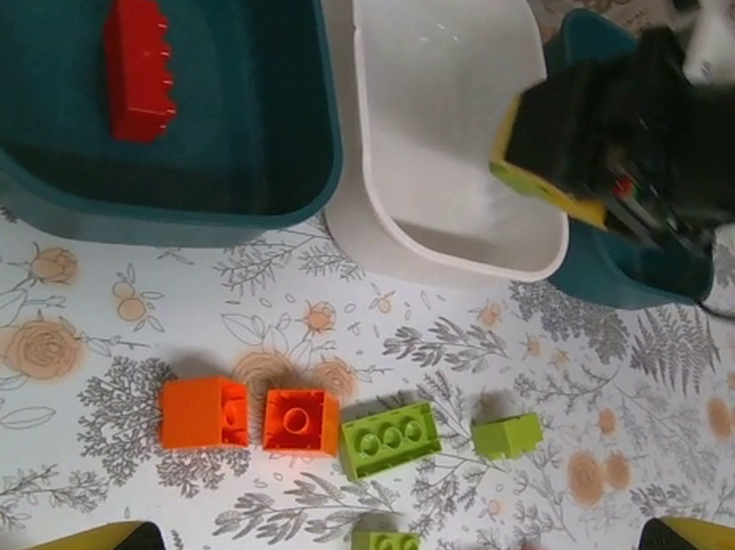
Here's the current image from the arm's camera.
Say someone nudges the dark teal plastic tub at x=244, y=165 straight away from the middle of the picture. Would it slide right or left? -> left
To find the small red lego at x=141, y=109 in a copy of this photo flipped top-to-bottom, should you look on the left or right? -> left
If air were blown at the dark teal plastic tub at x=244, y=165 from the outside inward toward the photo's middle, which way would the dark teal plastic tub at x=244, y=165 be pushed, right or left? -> right
